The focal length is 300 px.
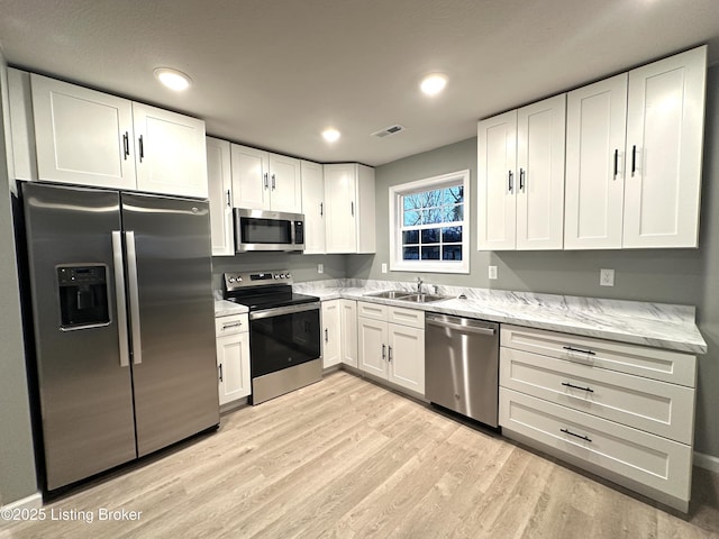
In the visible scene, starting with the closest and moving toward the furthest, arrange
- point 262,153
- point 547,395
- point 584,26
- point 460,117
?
point 584,26 → point 547,395 → point 460,117 → point 262,153

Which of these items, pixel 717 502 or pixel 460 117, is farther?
pixel 460 117

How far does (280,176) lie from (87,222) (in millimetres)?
1842

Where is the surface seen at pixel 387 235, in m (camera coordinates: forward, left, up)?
(3.80, -0.35, 0.44)

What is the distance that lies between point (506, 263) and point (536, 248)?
0.48 m

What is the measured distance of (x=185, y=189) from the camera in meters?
2.29

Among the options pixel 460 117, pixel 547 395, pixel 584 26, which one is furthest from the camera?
pixel 460 117

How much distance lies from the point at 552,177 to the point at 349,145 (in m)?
1.88

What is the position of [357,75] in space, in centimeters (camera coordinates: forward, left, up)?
(186, 1, 122)

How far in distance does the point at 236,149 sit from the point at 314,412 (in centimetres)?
260

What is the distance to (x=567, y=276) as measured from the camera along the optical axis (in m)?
2.36

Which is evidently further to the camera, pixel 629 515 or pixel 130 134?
pixel 130 134

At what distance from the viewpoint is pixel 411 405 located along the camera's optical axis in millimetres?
2768

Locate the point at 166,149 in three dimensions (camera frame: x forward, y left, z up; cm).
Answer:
(220, 143, 89)

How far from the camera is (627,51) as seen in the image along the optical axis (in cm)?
167

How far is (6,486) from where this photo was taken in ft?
5.22

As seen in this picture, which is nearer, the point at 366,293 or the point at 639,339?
the point at 639,339

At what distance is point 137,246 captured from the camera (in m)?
1.96

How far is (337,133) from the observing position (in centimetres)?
276

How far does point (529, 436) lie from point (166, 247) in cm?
286

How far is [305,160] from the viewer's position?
3.53 metres

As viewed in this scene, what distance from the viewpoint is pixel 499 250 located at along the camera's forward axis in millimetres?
2650

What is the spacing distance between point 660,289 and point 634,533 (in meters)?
1.43
